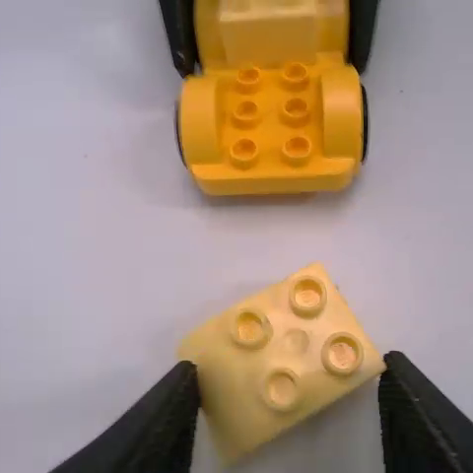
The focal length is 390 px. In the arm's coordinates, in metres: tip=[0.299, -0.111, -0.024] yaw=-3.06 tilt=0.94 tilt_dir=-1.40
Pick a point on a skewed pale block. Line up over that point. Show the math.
Skewed pale block: at (294, 342)
Spot straight below the gripper: (279, 379)
Error right in the picture ≈ 0.005 m
Error up in the picture ≈ 0.009 m
Picture right, in the arm's axes = (cos(yaw), sin(yaw)) = (cos(-3.06), sin(-3.06)) = (-0.997, -0.082)
Picture up, in the arm's axes = (-sin(yaw), cos(yaw)) = (0.082, -0.997)
Move = error right × picture right + error up × picture up = 0.005 × (-0.997, -0.082) + 0.009 × (0.082, -0.997) = (-0.004, -0.009) m
Goal = tip + move = (0.299, -0.111) + (-0.004, -0.009) = (0.295, -0.120) m
Length of the move = √((-0.004)² + (-0.009)²) = 0.010 m
Already lined up (within 0.02 m)? 0.010 < 0.02, so yes
